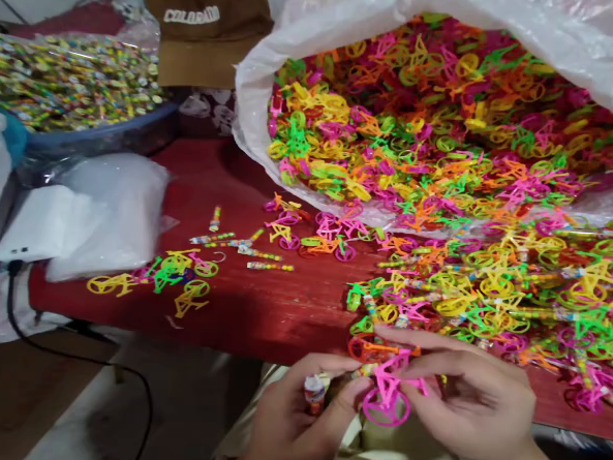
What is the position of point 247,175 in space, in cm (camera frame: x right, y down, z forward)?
(-10.1, -12.4, 60.6)

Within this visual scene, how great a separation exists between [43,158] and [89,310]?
1.126 ft

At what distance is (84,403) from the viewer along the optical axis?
32.78 inches

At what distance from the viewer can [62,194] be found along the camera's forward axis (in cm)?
51.2

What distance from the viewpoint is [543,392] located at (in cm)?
32.5

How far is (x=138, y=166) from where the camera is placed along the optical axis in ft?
1.79

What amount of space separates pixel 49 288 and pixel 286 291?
0.30 m

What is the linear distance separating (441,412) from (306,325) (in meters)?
0.22

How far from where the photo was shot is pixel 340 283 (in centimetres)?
43.3

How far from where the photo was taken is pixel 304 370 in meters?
0.21

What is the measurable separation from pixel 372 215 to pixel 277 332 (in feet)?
0.86

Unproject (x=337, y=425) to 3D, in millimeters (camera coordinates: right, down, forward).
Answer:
(20, 173, 194)

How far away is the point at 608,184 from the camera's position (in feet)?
1.55

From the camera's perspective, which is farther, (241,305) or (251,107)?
(251,107)

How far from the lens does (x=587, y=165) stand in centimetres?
48.7

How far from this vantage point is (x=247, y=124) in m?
0.46

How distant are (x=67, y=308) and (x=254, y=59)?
45.3 cm

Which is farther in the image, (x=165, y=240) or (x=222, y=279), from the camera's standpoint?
(x=165, y=240)

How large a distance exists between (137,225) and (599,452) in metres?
1.26

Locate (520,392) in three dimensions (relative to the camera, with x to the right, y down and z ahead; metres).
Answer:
(0.129, 0.129, 0.169)
